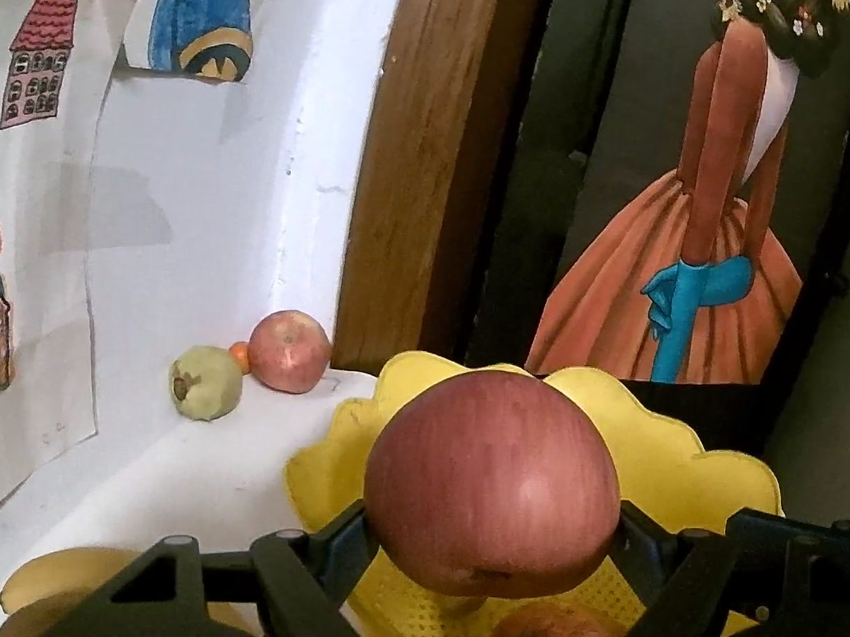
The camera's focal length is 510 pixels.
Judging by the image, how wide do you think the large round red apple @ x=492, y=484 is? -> The real width of the large round red apple @ x=492, y=484 is roughly 0.064 m.
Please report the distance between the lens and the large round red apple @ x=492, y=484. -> Seen from the camera, the large round red apple @ x=492, y=484 lies at a depth of 0.110 m.
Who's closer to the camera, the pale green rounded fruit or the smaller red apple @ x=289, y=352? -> In the comparison between the pale green rounded fruit and the smaller red apple @ x=289, y=352, the closer to the camera is the pale green rounded fruit.
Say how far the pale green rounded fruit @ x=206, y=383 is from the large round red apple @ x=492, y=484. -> The real-world distance between the pale green rounded fruit and the large round red apple @ x=492, y=484 is approximately 0.281 m.
